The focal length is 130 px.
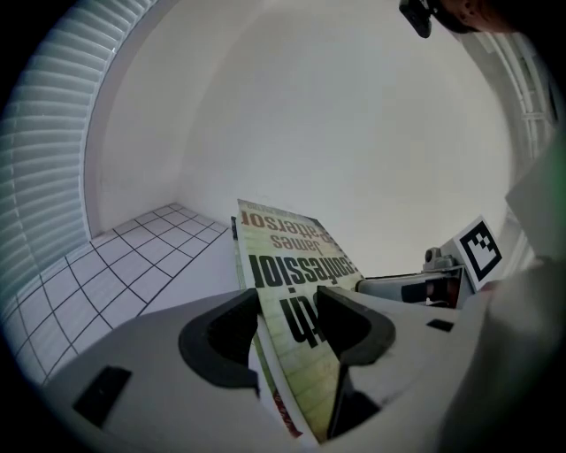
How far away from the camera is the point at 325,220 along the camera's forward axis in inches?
16.47

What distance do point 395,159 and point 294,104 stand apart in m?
0.364

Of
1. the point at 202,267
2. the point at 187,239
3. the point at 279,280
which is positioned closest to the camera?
the point at 279,280

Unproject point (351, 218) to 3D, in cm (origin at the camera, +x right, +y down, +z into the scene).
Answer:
(22.2, -2.5, 41.3)

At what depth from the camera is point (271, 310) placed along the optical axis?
0.083 metres

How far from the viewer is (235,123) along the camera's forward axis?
0.316 metres

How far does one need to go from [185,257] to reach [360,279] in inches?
12.62

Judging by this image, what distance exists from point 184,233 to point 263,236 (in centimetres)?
30.3

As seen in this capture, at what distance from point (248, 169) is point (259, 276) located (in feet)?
1.143

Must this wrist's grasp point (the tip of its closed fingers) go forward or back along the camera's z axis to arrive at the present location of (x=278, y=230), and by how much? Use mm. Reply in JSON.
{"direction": "forward", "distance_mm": 24}

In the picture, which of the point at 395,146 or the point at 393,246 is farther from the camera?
the point at 393,246

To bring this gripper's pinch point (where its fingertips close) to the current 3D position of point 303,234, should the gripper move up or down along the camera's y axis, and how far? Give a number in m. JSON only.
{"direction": "up", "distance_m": 0.043}

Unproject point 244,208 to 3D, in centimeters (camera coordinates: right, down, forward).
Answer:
(-4.2, -1.9, 13.8)

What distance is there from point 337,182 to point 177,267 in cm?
45.6

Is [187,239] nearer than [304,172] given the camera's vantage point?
Yes

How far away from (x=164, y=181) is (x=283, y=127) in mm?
382

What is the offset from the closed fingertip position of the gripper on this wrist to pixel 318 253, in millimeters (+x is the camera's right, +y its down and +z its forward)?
(29, -24, 29)

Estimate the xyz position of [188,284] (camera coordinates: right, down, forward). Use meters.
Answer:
(-0.172, 0.106, 0.200)

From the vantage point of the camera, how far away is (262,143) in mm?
340

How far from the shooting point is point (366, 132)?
0.319 metres

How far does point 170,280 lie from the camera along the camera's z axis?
0.186m

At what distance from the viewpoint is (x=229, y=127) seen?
1.049 ft

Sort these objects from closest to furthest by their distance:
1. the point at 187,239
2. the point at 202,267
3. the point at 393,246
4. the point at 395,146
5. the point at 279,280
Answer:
the point at 279,280, the point at 202,267, the point at 187,239, the point at 395,146, the point at 393,246

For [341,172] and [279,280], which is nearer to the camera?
[279,280]

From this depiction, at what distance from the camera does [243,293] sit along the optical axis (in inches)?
3.10

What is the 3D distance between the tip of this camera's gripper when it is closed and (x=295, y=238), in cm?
4.9

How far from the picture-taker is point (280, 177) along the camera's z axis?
0.375 metres
